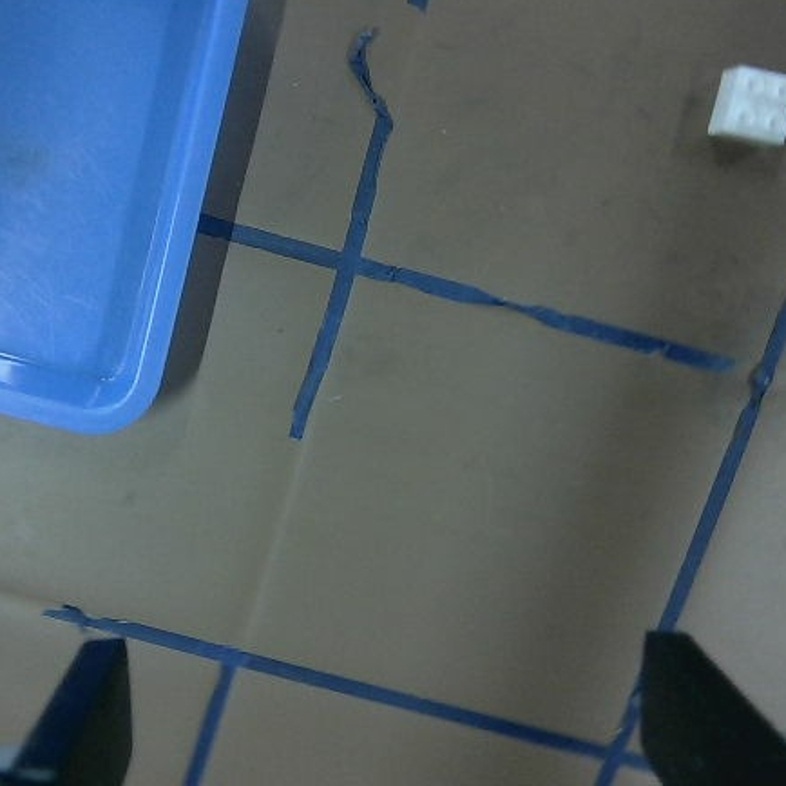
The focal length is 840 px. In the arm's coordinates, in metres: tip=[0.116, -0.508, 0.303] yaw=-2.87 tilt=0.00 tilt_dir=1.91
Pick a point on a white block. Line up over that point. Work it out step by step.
White block: pixel (756, 102)
Spot straight below the gripper: (342, 392)
Gap right in the image: about 0.208 m
Gap up in the image: about 0.148 m
Image right, in the arm's axes = (cos(yaw), sin(yaw)) = (cos(-2.87), sin(-2.87)) = (-0.963, -0.268)
Image up, in the arm's axes = (-sin(yaw), cos(yaw)) = (0.268, -0.963)
Move = gap right * image right + gap up * image up = 0.208 * (-0.963, -0.268) + 0.148 * (0.268, -0.963) = (-0.161, -0.198) m
New position = tip + move = (0.116, -0.508) + (-0.161, -0.198) = (-0.045, -0.706) m
Length of the move = sqrt((-0.161)^2 + (-0.198)^2) = 0.255 m
Lined up before the move (within 0.02 m)? 0.255 >= 0.02, so no
